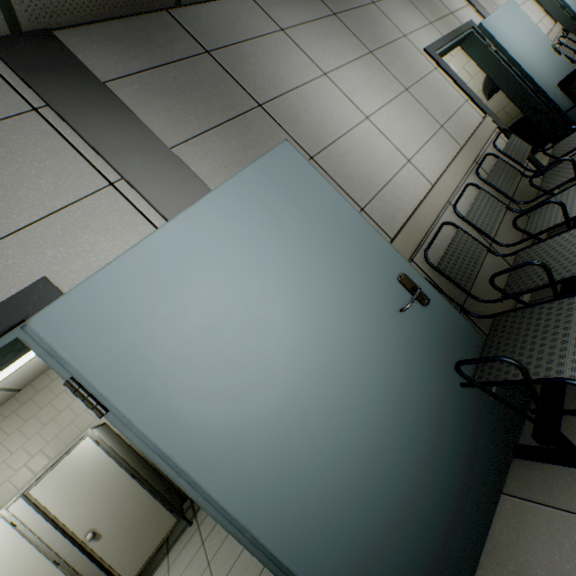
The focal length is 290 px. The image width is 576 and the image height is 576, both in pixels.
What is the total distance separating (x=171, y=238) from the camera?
1.23 m

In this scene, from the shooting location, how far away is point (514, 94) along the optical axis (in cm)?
418

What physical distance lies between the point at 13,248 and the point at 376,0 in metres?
4.19

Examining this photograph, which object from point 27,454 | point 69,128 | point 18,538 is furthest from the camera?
point 27,454

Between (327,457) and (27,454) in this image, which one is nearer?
(327,457)

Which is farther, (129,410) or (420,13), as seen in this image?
(420,13)

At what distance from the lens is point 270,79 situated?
205 cm

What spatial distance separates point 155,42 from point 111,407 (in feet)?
6.79

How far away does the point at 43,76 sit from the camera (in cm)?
139

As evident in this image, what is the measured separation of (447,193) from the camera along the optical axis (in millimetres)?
2340

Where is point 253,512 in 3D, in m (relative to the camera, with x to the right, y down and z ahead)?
(-0.13, 0.82, 1.05)

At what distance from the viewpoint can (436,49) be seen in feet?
10.8

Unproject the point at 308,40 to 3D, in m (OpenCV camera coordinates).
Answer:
(0.17, -2.07, 2.41)

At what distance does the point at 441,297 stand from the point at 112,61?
2266 mm

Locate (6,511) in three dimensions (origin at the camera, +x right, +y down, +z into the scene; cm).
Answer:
(-337, 268, 345)

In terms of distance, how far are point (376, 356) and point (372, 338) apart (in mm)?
87

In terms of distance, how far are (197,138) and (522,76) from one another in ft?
16.4

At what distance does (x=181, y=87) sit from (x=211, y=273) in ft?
4.16

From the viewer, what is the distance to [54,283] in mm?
1144

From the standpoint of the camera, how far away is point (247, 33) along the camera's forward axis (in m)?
2.13

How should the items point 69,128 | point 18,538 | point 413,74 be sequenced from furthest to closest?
1. point 18,538
2. point 413,74
3. point 69,128

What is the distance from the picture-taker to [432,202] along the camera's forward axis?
2219 millimetres

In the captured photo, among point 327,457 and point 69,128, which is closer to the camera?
point 327,457
